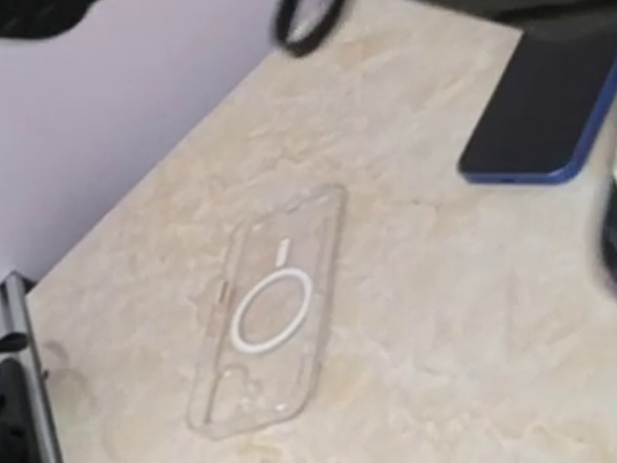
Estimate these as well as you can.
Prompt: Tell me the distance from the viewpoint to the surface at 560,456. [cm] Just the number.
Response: 37.1

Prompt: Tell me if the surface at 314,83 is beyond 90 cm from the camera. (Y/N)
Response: N

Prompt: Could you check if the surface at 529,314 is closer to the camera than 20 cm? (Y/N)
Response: N

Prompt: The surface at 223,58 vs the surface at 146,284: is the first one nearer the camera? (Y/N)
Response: N

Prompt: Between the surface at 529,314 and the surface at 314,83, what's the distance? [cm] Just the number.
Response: 28.9

